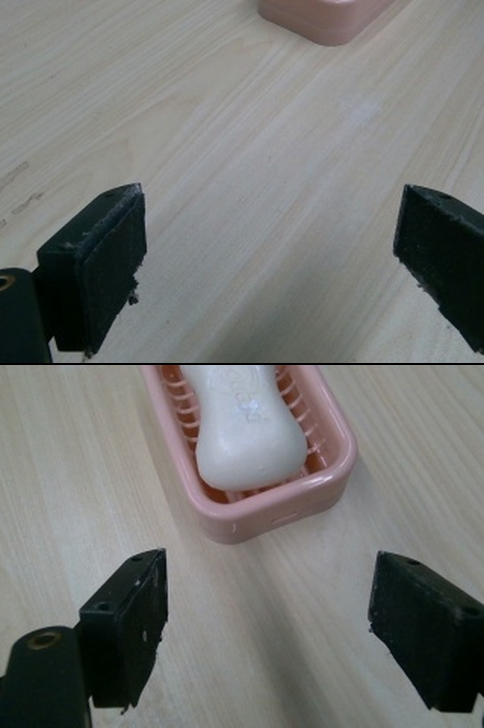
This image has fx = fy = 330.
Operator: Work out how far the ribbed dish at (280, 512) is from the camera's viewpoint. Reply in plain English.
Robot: Approximately 16.1 centimeters.
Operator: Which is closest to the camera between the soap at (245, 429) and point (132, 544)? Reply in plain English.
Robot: Should be the soap at (245, 429).
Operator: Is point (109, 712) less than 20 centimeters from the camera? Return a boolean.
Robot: True
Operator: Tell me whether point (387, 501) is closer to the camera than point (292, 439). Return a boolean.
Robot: False
